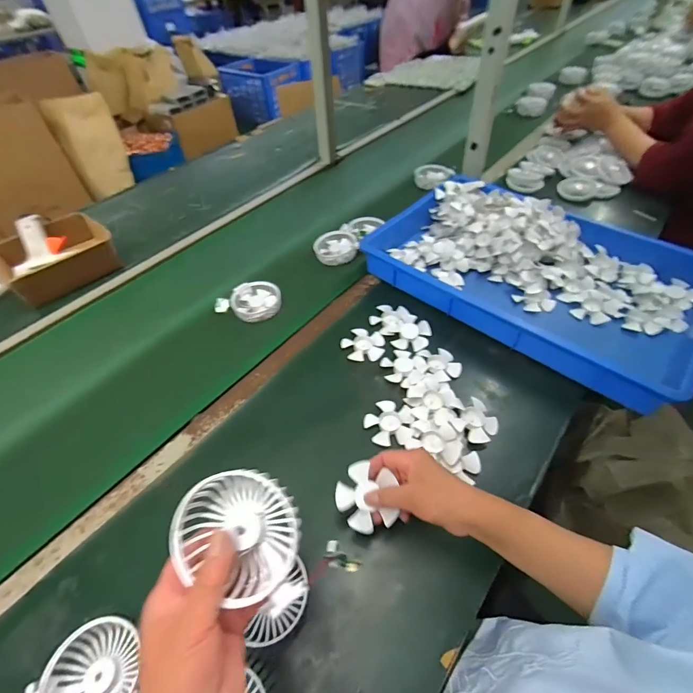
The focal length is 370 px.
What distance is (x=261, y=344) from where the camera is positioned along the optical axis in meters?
0.794

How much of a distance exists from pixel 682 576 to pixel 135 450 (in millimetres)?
765

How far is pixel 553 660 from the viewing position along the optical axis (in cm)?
27.8

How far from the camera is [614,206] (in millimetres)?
1043

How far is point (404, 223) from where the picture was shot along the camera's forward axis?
801 mm

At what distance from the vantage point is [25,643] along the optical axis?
39.2cm

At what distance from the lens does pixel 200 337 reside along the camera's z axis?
74.5 centimetres

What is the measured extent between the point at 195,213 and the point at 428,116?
0.937m

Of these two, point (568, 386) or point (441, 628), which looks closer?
point (441, 628)

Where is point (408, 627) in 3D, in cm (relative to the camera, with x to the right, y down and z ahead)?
(6.5, 29.5, 39.1)

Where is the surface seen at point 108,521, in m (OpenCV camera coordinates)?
(-0.308, 0.225, 0.477)

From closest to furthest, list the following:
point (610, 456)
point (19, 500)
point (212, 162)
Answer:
point (19, 500)
point (610, 456)
point (212, 162)

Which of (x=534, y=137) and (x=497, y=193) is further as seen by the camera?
(x=534, y=137)

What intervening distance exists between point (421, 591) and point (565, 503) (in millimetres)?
826

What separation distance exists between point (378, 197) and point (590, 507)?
99.6 cm

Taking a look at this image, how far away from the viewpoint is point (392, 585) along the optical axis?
1.349 ft

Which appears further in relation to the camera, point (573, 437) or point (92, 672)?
point (573, 437)

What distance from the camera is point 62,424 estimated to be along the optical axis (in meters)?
0.612

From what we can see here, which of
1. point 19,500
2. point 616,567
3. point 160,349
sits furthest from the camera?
point 160,349

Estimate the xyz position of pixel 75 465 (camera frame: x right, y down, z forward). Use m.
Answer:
(-0.452, 0.197, 0.615)

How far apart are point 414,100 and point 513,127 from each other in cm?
80.6

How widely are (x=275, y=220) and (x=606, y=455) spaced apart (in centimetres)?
109.1

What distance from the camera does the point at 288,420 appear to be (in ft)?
1.938
